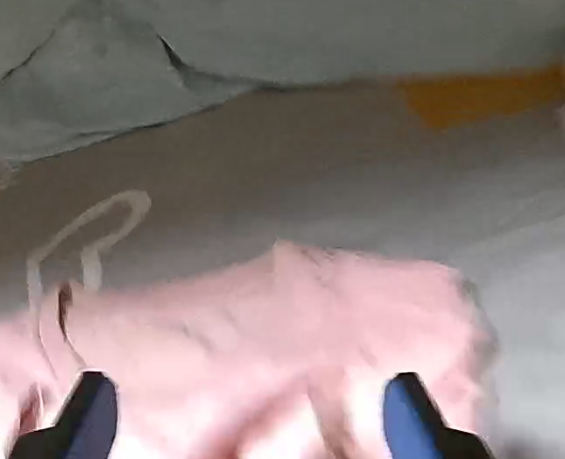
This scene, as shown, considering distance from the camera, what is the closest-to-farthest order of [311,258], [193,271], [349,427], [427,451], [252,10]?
[427,451] < [349,427] < [311,258] < [193,271] < [252,10]

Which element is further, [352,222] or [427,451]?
[352,222]

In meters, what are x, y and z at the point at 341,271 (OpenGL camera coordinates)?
(0.029, -0.021, -0.269)

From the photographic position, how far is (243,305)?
287 millimetres

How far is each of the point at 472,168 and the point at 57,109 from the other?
43.2 cm

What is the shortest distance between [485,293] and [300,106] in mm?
230

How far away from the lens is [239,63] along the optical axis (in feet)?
1.44

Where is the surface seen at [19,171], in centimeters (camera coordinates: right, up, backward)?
(-29.1, 6.6, -54.6)

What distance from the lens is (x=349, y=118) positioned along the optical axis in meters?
0.38

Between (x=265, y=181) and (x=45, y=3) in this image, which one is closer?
(x=265, y=181)

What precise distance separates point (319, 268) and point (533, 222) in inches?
4.56

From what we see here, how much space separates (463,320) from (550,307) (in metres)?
0.04

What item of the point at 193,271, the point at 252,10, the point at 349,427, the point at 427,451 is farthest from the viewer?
the point at 252,10

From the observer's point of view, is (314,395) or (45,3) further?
(45,3)

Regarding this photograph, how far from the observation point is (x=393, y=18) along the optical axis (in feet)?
1.21

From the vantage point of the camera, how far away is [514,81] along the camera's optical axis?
0.34 meters

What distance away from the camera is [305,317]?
0.26m

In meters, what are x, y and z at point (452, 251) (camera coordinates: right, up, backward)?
(0.087, -0.011, -0.267)

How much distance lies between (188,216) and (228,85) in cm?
14.8

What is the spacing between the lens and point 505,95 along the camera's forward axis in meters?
0.34

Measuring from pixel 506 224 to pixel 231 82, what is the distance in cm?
28.2

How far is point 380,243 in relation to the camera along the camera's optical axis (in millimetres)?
290

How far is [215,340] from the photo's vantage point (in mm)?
279
